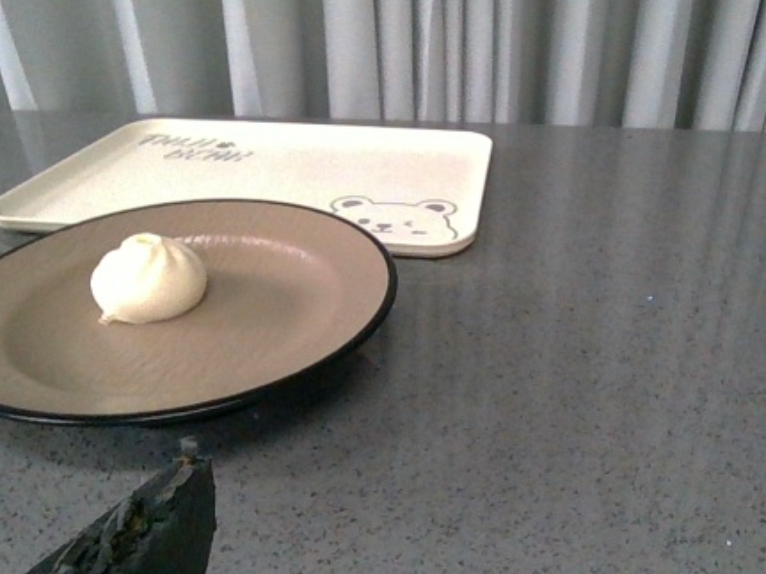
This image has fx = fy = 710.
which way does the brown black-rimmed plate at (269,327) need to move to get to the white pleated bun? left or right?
left
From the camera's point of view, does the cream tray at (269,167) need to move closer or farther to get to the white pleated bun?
closer
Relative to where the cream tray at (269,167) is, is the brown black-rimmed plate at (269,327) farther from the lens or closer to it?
closer
